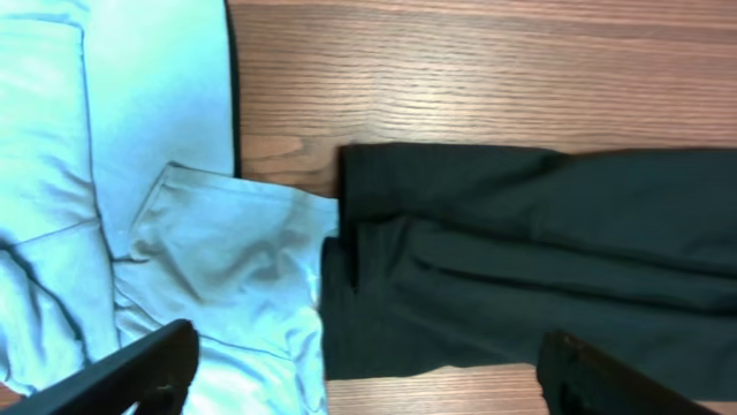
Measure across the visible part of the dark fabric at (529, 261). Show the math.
Actual size ≈ 18.2 cm
Endpoints: (528, 362), (532, 149)
Size in the image = √((532 - 528)² + (362 - 149)²) = 213 px
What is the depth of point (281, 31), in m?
0.25
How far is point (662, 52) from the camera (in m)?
0.29
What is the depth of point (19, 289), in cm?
23.5
